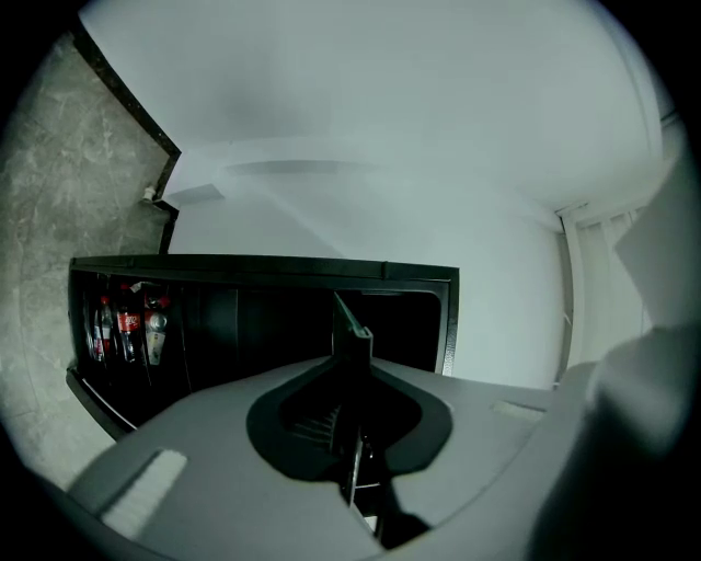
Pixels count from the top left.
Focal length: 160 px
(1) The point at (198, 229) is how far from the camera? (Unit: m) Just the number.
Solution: 0.512
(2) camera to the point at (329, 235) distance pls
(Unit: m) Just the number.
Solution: 0.574
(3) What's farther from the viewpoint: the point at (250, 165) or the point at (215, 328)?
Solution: point at (250, 165)
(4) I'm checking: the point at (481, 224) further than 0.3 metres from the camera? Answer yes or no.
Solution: yes
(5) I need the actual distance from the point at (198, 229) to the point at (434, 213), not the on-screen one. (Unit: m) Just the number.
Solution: 0.967
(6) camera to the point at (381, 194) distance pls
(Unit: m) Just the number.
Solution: 0.599
